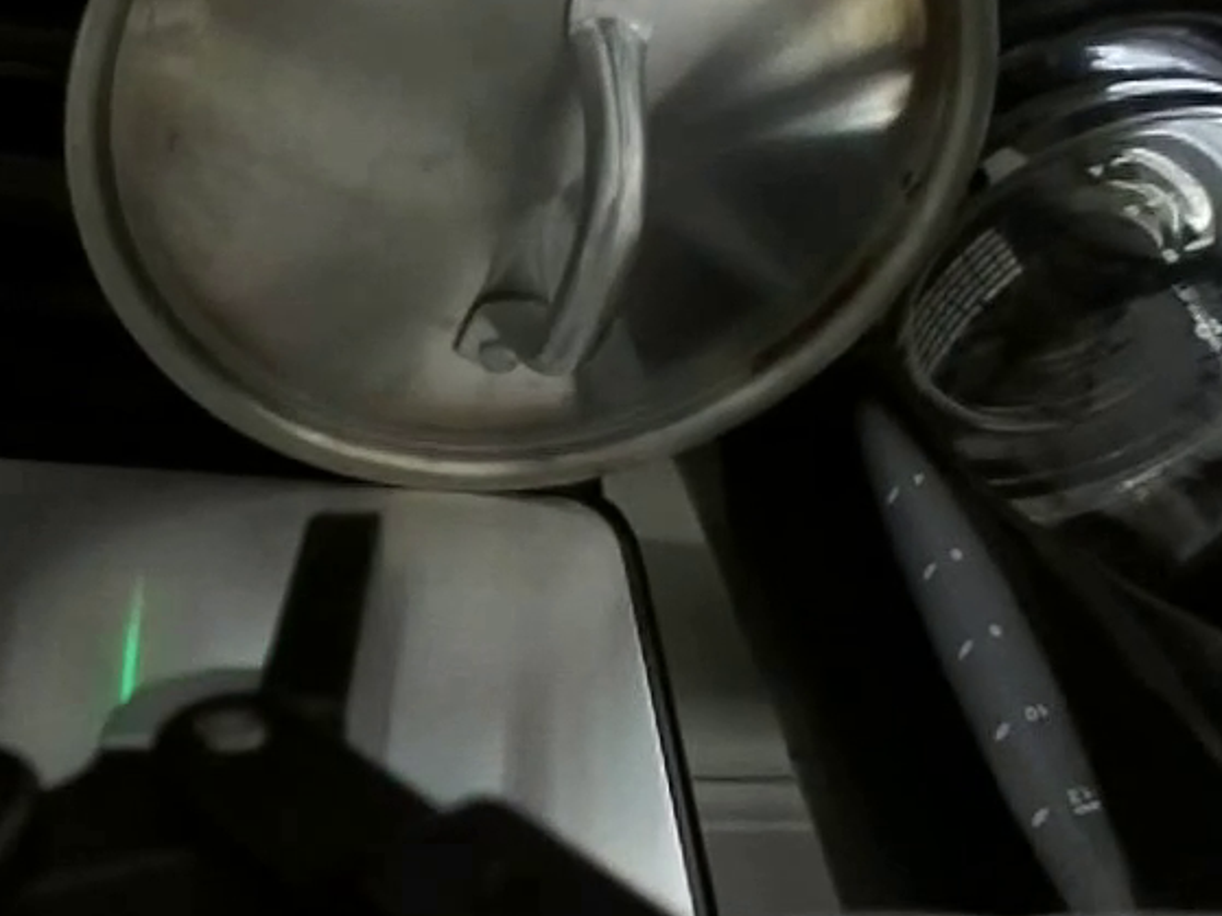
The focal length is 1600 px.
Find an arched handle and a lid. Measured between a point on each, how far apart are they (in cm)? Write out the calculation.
Arched handle: pixel (613, 189), depth ≈ 29.7 cm
Lid: pixel (420, 112), depth ≈ 31.6 cm
Gap across the image ≈ 4.1 cm
Depth gap = 31.6 − 29.7 = 1.9 cm
Straight-line distance = √(gap across the image² + depth gap²) = √(4.1² + 1.9²) = 4.5 cm
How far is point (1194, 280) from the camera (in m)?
0.392
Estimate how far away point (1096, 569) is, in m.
0.353
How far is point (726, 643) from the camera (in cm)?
46.4
